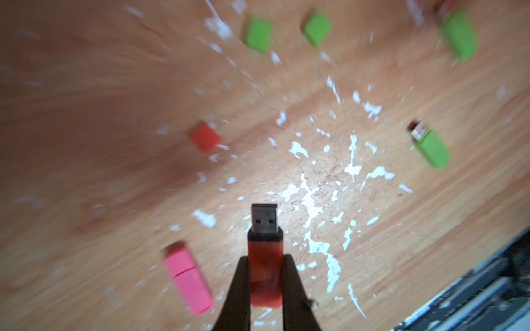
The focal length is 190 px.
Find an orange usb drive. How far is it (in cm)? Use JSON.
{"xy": [265, 233], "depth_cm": 8.4}
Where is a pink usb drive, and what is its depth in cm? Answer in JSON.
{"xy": [183, 269], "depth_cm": 15.1}
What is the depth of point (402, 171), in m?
0.192
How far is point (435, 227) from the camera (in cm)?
21.3
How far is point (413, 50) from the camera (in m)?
0.175
